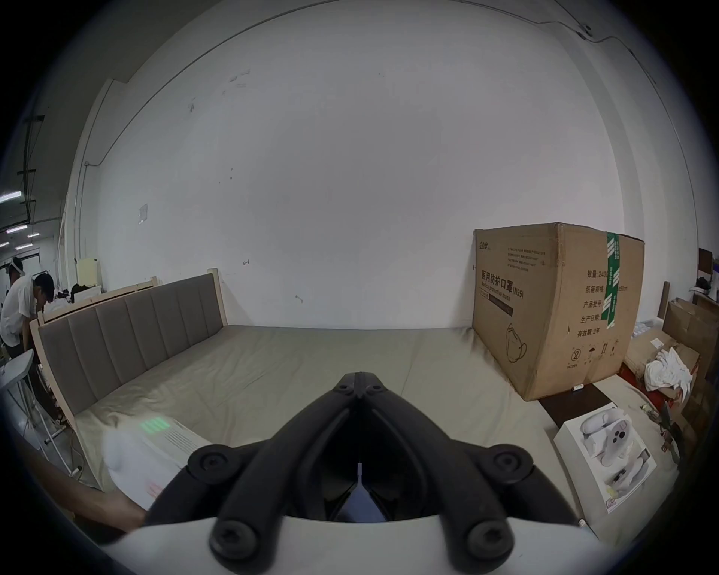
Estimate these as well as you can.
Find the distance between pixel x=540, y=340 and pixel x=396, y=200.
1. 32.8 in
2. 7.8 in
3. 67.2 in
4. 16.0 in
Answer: 1
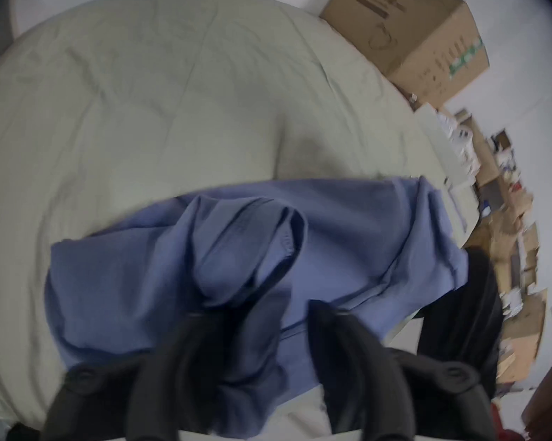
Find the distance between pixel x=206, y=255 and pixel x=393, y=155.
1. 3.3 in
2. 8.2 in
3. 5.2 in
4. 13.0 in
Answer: 4
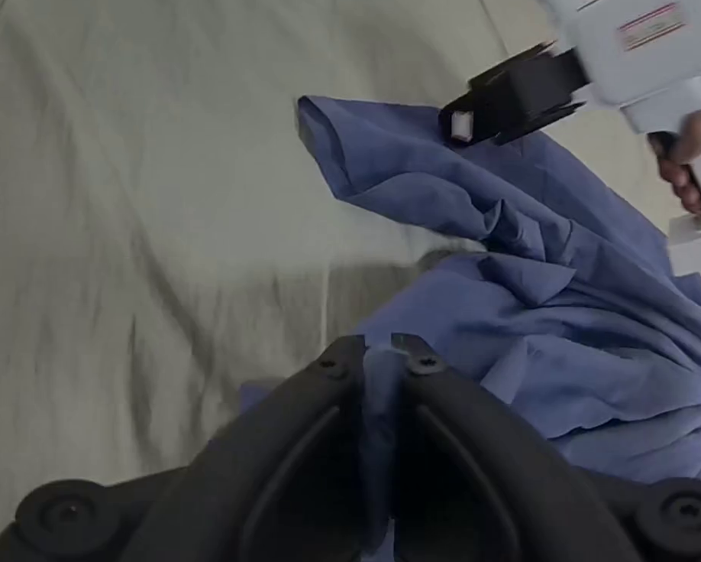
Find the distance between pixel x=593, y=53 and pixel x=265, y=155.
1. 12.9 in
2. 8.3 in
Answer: 2
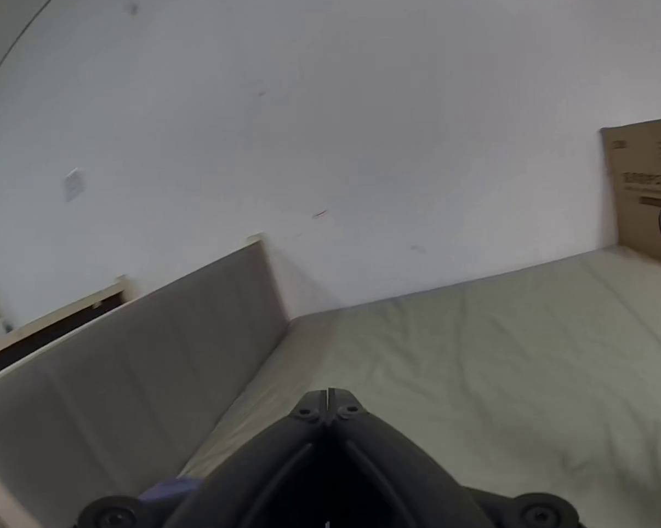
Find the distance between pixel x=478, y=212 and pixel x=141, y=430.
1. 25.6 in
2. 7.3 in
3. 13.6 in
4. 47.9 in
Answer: 4
